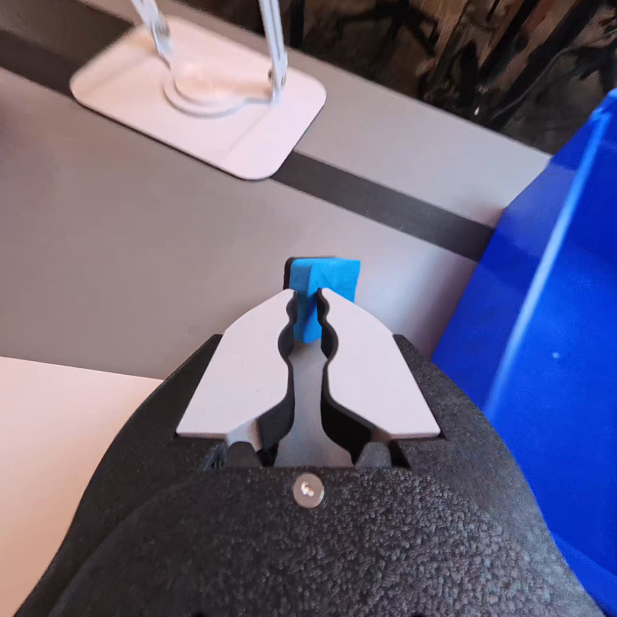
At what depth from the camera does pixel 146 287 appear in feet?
0.677

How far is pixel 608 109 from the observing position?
0.191 metres

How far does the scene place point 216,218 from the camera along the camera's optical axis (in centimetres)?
23.4

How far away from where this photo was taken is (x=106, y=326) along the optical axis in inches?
7.60

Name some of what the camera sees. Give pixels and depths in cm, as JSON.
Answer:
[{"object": "blue eraser", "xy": [322, 279], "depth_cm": 14.5}, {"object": "blue bin", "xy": [550, 300], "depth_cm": 24.2}]

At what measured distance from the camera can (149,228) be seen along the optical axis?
0.731ft

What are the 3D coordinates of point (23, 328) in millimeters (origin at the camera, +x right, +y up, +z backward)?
(-204, -14, -186)

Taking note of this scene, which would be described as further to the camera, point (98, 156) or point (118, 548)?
point (98, 156)

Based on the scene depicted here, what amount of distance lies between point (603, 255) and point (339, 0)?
2447 mm

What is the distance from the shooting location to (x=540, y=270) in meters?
0.127

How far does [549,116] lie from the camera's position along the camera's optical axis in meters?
1.500

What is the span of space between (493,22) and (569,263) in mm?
2601

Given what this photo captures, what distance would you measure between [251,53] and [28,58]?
0.230 m

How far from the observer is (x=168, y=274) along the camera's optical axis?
212 mm

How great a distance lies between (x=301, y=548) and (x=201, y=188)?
0.270m

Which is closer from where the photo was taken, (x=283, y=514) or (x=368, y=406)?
(x=283, y=514)

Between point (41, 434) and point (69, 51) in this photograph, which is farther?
point (69, 51)

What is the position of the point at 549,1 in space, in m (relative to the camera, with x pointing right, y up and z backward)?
(1.262, 1.606, -1.353)
